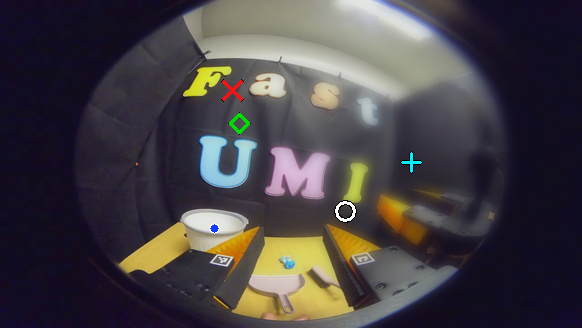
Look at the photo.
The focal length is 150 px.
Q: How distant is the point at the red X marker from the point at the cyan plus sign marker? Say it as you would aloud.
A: One hundred forty-two centimetres.
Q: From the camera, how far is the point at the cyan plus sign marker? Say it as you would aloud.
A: Eighty-seven centimetres.
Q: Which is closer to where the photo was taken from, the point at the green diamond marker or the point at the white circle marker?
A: The point at the green diamond marker.
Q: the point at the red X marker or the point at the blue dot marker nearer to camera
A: The point at the blue dot marker.
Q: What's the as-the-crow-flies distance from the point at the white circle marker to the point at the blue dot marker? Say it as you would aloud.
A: Eighty centimetres.
